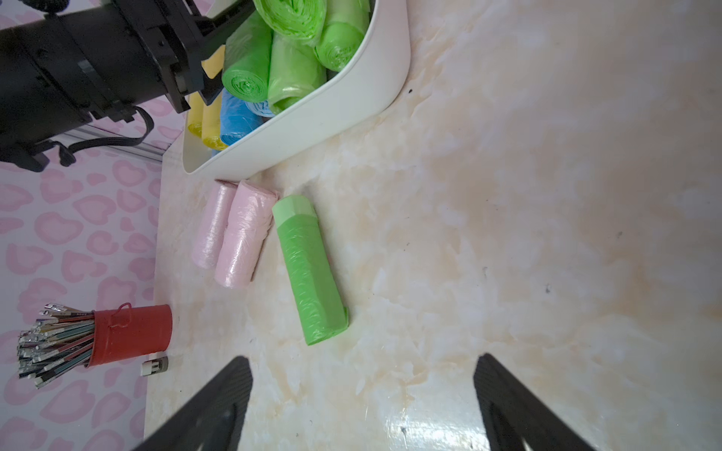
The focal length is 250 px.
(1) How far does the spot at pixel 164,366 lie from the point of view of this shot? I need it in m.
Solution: 0.520
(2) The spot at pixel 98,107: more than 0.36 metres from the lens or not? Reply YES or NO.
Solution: NO.
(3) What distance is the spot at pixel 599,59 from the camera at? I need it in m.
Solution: 0.167
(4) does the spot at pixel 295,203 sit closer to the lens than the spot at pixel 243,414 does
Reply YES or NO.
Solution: NO.
